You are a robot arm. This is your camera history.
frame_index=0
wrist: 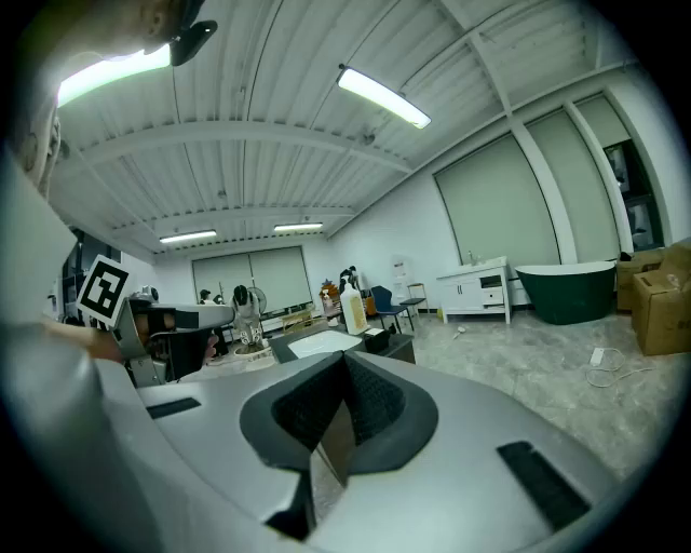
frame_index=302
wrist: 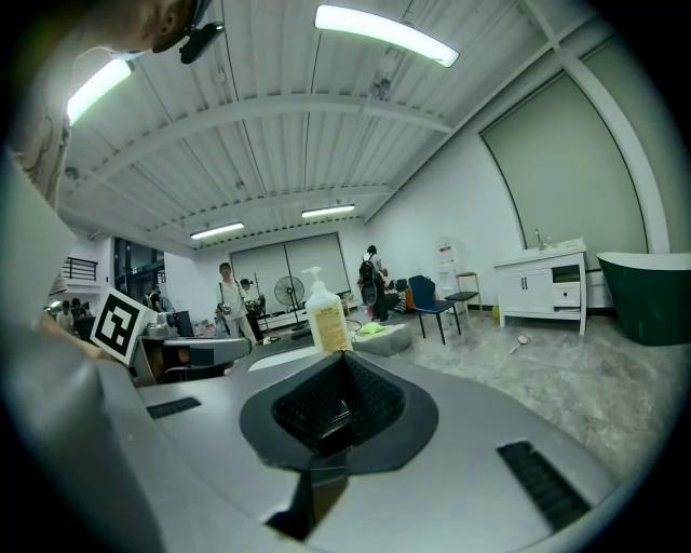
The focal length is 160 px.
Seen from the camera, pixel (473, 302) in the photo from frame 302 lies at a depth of 231 centimetres.
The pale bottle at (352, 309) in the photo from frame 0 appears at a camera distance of 81 centimetres.
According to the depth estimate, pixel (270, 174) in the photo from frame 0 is 221 centimetres from the camera.
